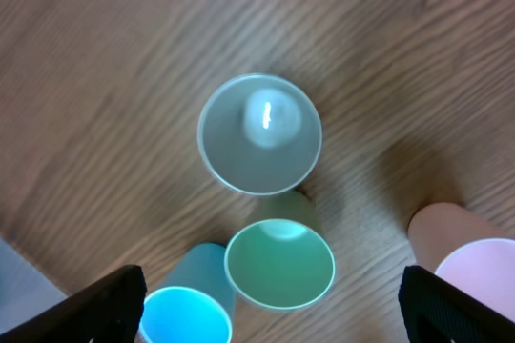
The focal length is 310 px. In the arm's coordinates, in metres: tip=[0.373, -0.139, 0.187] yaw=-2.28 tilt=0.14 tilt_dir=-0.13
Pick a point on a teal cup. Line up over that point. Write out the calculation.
Teal cup: at (279, 256)
Where the gripper would land: (284, 148)
Error right in the image ~ -0.001 m
Error up in the image ~ -0.096 m
Image right, in the arm's axes = (cos(yaw), sin(yaw)) = (cos(-2.28), sin(-2.28)) = (-0.651, -0.759)
Image up, in the arm's axes = (-sin(yaw), cos(yaw)) = (0.759, -0.651)
Move = error right * image right + error up * image up = -0.001 * (-0.651, -0.759) + (-0.096) * (0.759, -0.651) = (-0.072, 0.063) m
New position = tip + move = (0.373, -0.139) + (-0.072, 0.063) = (0.301, -0.076) m
Distance to move = sqrt((-0.072)**2 + 0.063**2) = 0.096 m
Lined up to begin with (within 0.02 m)? 0.096 >= 0.02, so no
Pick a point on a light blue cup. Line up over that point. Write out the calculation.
Light blue cup: at (190, 306)
Where the gripper would land: (284, 148)
Error right in the image ~ -0.086 m
Error up in the image ~ -0.153 m
Image right, in the arm's axes = (cos(yaw), sin(yaw)) = (cos(-2.28), sin(-2.28)) = (-0.651, -0.759)
Image up, in the arm's axes = (-sin(yaw), cos(yaw)) = (0.759, -0.651)
Move = error right * image right + error up * image up = -0.086 * (-0.651, -0.759) + (-0.153) * (0.759, -0.651) = (-0.060, 0.165) m
New position = tip + move = (0.373, -0.139) + (-0.060, 0.165) = (0.313, 0.026) m
Distance to move = sqrt((-0.060)**2 + 0.165**2) = 0.176 m
Lined up to begin with (within 0.02 m)? 0.176 >= 0.02, so no
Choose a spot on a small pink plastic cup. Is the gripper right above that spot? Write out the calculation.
Small pink plastic cup: at (491, 266)
Where the gripper would land: (284, 148)
Error right in the image ~ 0.154 m
Error up in the image ~ -0.072 m
Image right, in the arm's axes = (cos(yaw), sin(yaw)) = (cos(-2.28), sin(-2.28)) = (-0.651, -0.759)
Image up, in the arm's axes = (-sin(yaw), cos(yaw)) = (0.759, -0.651)
Move = error right * image right + error up * image up = 0.154 * (-0.651, -0.759) + (-0.072) * (0.759, -0.651) = (-0.155, -0.070) m
New position = tip + move = (0.373, -0.139) + (-0.155, -0.070) = (0.218, -0.209) m
Distance to move = sqrt((-0.155)**2 + (-0.070)**2) = 0.170 m
Lined up (within 0.02 m)? 0.170 >= 0.02, so no
